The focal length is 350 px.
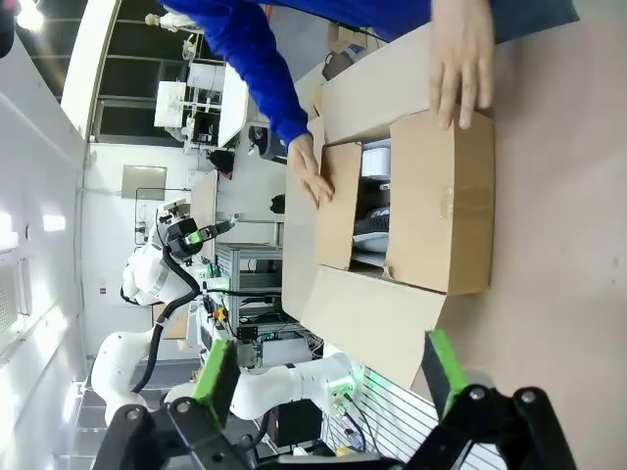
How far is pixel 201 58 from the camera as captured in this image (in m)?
5.67

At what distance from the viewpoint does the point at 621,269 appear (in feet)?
0.96

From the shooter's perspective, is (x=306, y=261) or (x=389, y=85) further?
(x=306, y=261)

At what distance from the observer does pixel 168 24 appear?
4520 millimetres

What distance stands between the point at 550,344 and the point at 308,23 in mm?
3490

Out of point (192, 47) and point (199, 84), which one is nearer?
point (199, 84)

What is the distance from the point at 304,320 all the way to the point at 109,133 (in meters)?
5.85

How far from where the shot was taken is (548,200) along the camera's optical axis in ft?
1.26

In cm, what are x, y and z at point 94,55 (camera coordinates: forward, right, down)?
(437.2, -356.4, -307.1)

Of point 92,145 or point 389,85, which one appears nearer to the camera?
point 389,85

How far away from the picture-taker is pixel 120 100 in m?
5.03

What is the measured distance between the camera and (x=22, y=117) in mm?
2617

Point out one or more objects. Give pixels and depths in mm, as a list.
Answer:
- box (431, 206): 443 mm

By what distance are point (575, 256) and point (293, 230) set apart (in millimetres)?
835

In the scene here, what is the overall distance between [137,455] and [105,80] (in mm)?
6561

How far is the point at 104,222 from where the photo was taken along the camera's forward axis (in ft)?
16.59

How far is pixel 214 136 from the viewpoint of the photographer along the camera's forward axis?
4503 millimetres

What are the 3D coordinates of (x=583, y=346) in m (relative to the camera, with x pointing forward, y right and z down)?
(0.330, 0.327, 0.123)
